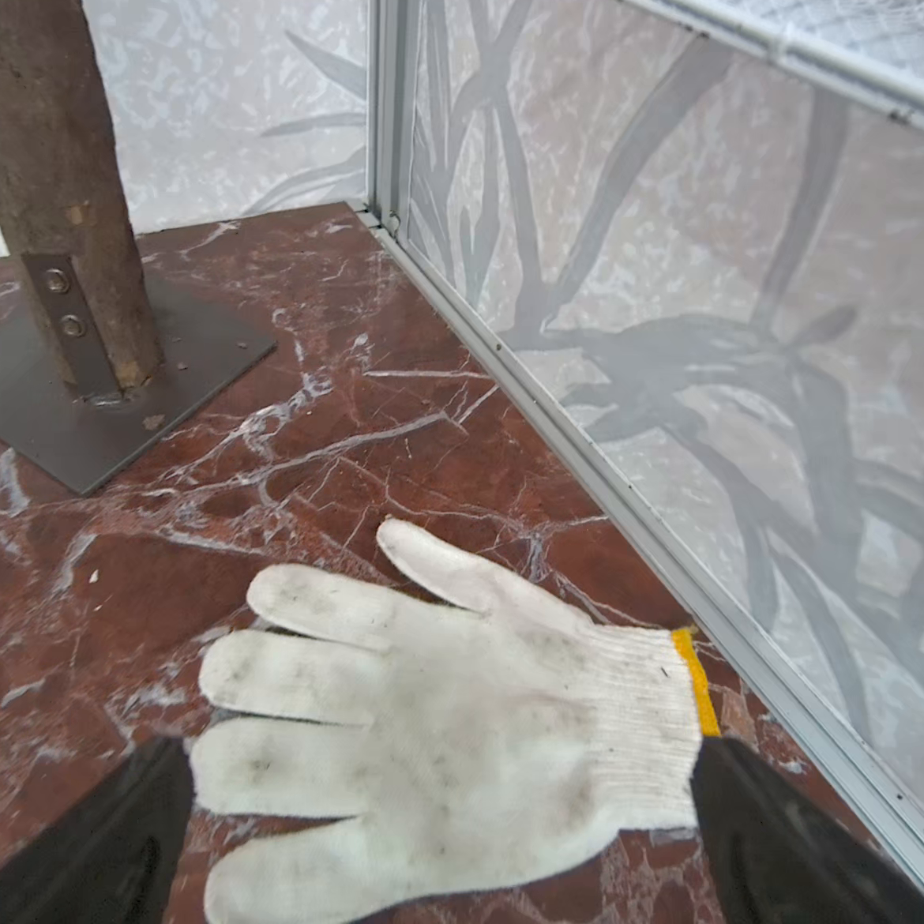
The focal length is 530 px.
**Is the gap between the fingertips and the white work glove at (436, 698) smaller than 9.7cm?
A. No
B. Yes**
A. No

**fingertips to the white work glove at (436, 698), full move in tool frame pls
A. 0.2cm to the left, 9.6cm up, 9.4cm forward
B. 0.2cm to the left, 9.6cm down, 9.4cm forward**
B. 0.2cm to the left, 9.6cm down, 9.4cm forward

